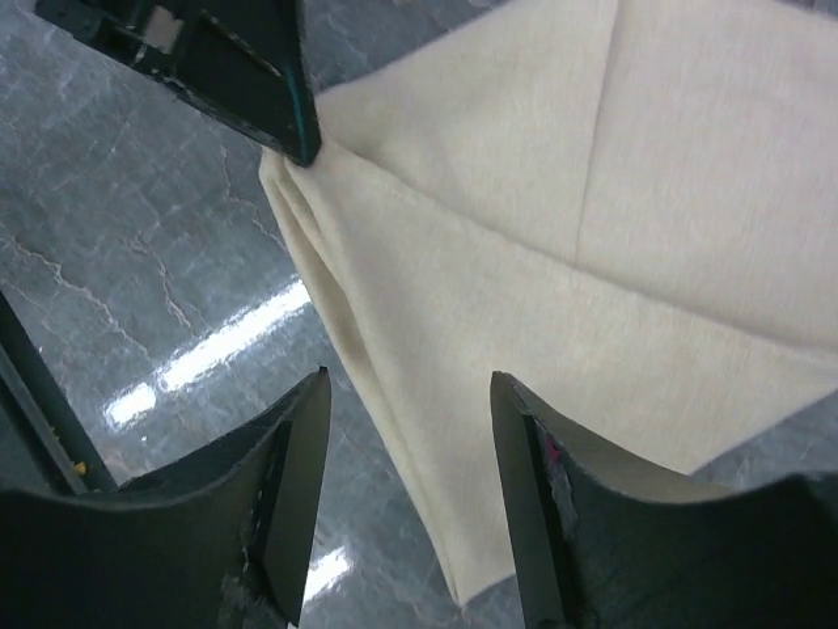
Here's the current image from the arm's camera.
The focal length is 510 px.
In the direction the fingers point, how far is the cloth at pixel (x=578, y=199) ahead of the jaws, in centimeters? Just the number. 13.1
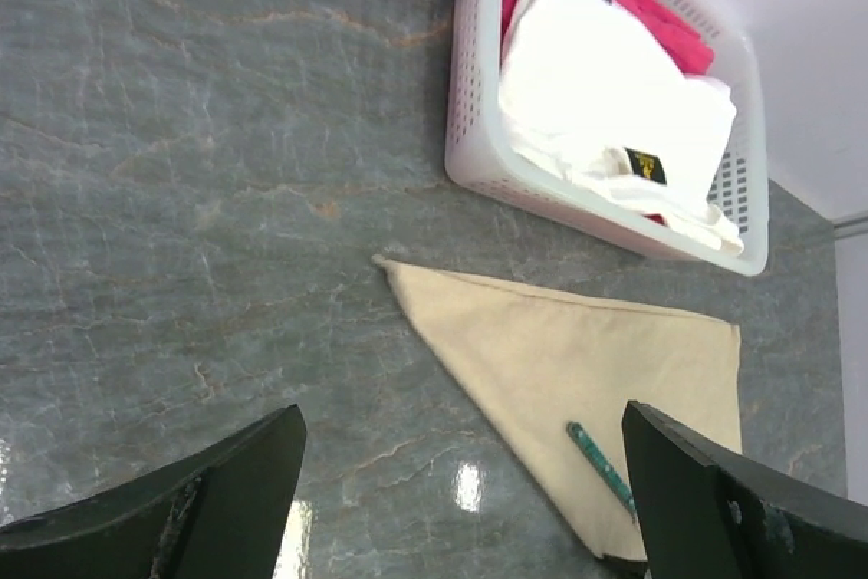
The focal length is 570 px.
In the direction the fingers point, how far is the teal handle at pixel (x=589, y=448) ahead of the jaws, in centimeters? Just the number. 16.7
